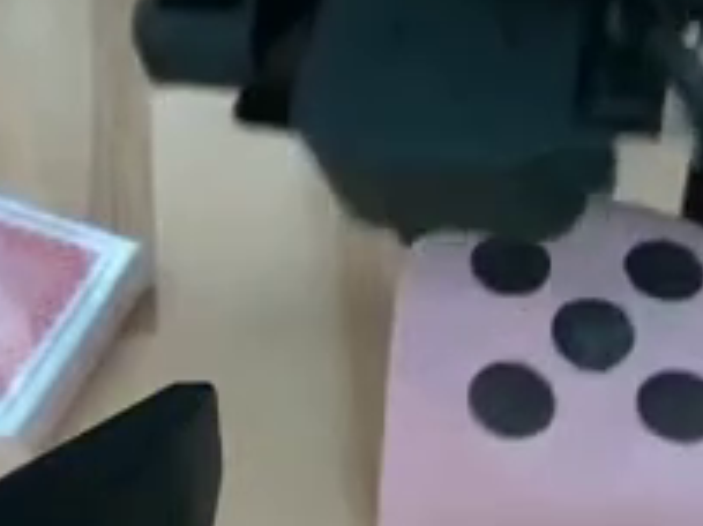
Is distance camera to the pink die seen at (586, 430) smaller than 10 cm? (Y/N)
N.
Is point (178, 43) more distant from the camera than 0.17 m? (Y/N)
Y.
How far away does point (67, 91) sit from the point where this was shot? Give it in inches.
15.0 in.
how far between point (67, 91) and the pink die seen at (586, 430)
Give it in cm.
23.6 cm.
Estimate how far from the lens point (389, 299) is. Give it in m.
0.327 m.
